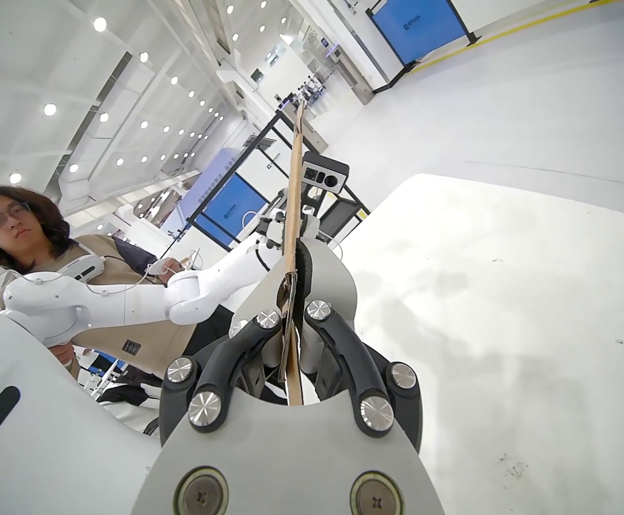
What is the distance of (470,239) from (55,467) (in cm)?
68.2

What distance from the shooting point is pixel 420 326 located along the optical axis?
37.8 cm

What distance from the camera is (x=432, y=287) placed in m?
0.403

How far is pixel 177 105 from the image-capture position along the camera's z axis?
186.27 inches

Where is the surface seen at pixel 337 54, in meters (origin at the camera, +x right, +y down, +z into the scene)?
(0.706, -3.435, 3.804)

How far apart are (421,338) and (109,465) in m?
0.489

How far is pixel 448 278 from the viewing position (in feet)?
1.278

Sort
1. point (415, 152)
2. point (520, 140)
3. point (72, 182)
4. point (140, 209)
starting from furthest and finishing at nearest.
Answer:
point (140, 209) > point (72, 182) > point (415, 152) > point (520, 140)

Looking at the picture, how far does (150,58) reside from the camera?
11.390 feet

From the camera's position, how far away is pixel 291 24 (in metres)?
4.256

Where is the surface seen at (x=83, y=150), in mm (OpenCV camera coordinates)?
(-3402, -1663, 3603)

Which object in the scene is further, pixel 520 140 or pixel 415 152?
pixel 415 152

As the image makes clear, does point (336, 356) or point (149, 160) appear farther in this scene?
point (149, 160)

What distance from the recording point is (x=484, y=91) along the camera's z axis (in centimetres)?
178.2

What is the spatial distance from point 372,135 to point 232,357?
3775 millimetres

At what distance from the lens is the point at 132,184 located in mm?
4885

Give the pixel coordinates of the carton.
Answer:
(294, 194)

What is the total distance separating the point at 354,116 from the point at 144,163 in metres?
4.477
